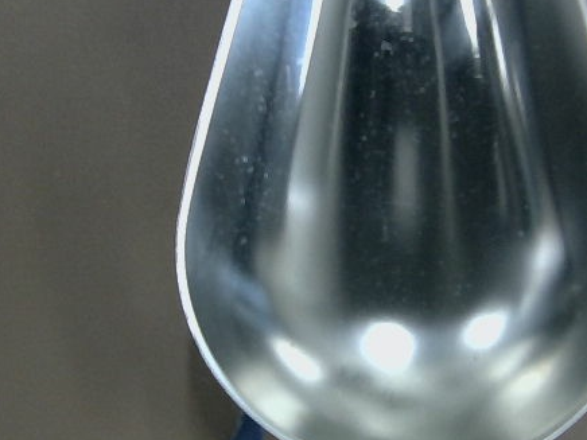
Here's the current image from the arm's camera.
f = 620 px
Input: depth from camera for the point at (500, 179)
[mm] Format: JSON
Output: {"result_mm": 159}
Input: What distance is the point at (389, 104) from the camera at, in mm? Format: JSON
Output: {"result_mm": 167}
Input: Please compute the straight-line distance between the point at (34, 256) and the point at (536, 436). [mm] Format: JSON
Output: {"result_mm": 139}
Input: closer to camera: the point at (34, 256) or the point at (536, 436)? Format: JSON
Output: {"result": "point at (536, 436)"}
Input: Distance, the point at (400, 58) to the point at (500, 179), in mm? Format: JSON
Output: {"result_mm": 42}
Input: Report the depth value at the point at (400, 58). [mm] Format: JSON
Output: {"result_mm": 168}
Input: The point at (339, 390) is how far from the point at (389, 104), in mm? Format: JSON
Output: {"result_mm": 76}
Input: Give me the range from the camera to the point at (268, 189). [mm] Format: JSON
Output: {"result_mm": 158}
